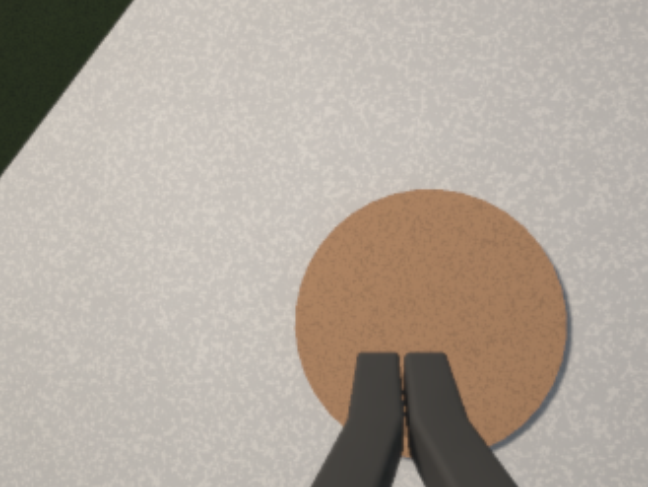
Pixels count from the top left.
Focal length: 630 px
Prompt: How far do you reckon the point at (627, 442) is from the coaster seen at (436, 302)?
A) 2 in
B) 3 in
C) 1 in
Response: B

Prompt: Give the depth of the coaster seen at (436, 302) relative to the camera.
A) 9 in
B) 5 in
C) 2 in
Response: A

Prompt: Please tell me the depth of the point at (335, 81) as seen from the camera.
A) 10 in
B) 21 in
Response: A

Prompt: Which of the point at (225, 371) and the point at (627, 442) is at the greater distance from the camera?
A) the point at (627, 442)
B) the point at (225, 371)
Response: B

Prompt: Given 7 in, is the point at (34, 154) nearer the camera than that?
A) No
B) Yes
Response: A

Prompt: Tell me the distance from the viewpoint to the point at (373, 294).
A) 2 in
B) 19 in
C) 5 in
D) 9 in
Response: D

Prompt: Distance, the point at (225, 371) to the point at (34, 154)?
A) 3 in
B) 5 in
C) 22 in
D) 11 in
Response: B

